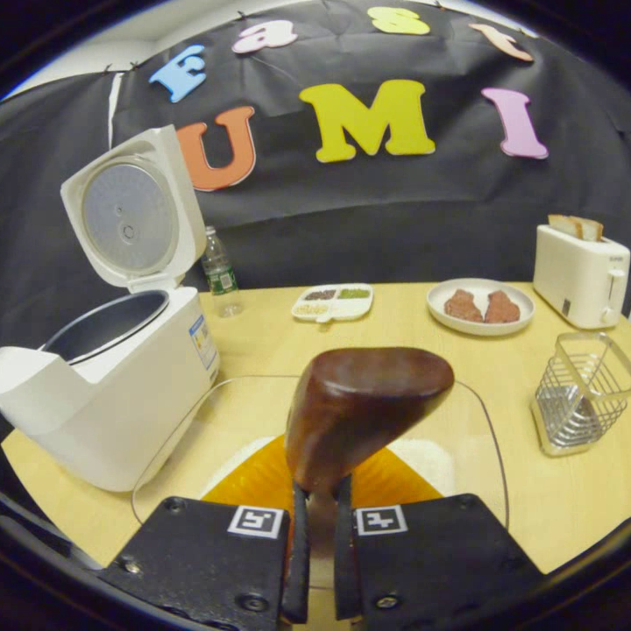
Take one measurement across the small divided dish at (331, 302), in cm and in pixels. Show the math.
Actual size ≈ 16.3 cm
Opposite edges: (292, 307), (372, 299)
Apparent size = sqrt((372 - 292)^2 + (307 - 299)^2) = 80 px
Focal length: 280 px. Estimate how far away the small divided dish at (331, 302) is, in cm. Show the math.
Distance = focal length * actual size / apparent size = 280 * 16.3 / 80 = 57.0 cm
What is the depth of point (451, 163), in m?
0.61
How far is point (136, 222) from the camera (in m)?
0.29
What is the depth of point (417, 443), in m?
0.23
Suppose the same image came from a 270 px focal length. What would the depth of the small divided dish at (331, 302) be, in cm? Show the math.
Distance = focal length * actual size / apparent size = 270 * 16.3 / 80 = 55.0 cm
